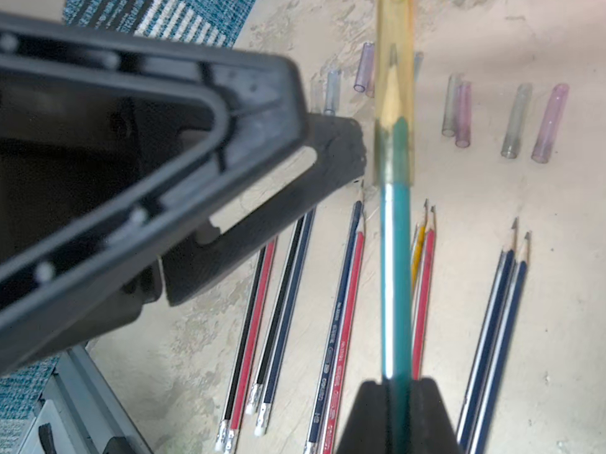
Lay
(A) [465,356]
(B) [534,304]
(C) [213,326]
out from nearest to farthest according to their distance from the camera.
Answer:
(B) [534,304]
(A) [465,356]
(C) [213,326]

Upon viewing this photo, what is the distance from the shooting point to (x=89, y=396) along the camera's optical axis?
0.541 metres

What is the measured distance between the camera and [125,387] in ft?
1.612

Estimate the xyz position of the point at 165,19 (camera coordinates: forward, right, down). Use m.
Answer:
(0.614, -0.185, -0.272)

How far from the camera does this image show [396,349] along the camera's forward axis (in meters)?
0.104

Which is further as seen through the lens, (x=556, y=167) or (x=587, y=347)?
(x=556, y=167)

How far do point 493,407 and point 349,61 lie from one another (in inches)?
12.15

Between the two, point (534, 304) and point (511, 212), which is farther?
point (511, 212)

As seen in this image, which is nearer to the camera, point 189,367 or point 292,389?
point 292,389

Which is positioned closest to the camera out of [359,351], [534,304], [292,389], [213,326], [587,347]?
[587,347]

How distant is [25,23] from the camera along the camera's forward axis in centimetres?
8.6

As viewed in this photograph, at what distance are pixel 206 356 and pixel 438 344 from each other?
23.1cm

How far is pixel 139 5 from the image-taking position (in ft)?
1.953

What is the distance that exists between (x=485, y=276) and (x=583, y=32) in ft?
0.521

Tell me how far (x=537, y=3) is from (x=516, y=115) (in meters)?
0.089

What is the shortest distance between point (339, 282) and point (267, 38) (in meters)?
0.364

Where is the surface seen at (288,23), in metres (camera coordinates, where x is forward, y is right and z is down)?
(0.518, -0.016, -0.238)

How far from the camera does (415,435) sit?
7.9cm

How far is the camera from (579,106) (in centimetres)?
21.5

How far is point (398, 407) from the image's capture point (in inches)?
3.45

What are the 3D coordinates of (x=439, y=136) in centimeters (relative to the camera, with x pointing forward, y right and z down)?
(28.7, 10.0, -6.1)

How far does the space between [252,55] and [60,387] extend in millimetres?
616

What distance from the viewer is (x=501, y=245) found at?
22.9 cm
